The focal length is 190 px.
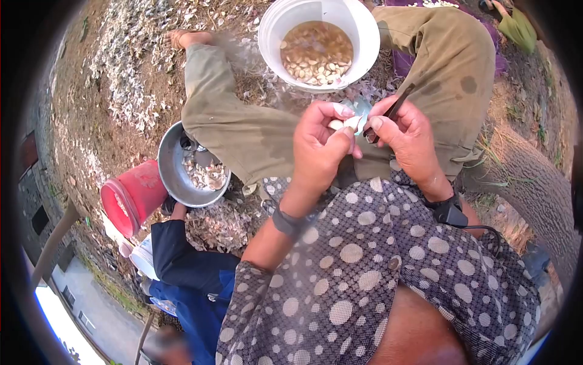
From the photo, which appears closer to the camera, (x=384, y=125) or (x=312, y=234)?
(x=384, y=125)

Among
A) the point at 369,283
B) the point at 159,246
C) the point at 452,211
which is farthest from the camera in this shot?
the point at 159,246

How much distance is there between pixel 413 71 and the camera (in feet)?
0.922

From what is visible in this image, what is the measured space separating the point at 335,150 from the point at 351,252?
0.119 meters

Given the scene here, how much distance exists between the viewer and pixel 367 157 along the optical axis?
12.89 inches

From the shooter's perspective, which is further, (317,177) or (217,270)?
(217,270)

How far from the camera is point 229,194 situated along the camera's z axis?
898 millimetres

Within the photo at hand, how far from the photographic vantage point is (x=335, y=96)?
1.991 ft

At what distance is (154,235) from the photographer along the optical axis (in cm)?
62.7

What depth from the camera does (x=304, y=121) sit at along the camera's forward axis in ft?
0.754

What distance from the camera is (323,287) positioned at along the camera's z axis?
0.176 metres

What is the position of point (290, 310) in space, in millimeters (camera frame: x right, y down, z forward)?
(-13, 140, 182)

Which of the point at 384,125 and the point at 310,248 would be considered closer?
the point at 384,125

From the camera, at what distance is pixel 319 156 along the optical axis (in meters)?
0.221

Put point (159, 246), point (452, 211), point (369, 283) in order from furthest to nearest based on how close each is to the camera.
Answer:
point (159, 246) > point (452, 211) > point (369, 283)

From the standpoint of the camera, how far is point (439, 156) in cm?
26.8

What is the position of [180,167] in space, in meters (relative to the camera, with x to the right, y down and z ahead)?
(-0.586, -0.098, 0.764)

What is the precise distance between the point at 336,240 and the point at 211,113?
1.236 ft

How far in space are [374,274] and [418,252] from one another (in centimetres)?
5.7

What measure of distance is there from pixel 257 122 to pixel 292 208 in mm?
224

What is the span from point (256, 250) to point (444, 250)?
29.5cm

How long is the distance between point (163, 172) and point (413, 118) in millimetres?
911

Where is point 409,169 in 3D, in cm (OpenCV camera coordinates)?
(13.8, -2.4, 21.3)
